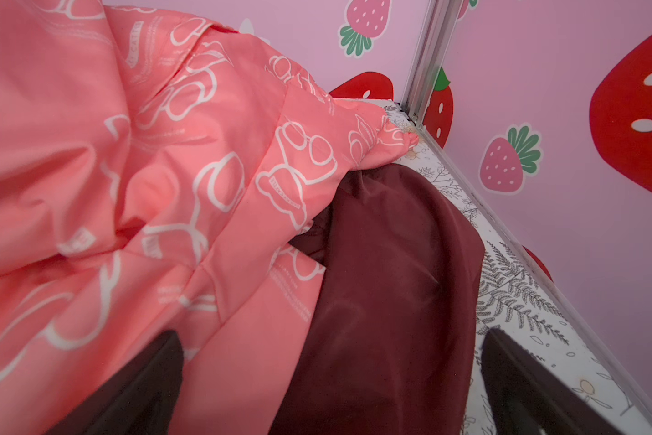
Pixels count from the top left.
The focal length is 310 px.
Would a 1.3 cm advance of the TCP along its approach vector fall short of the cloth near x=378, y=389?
yes
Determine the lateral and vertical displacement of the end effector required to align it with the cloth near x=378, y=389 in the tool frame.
2.5 cm right, 7.3 cm down
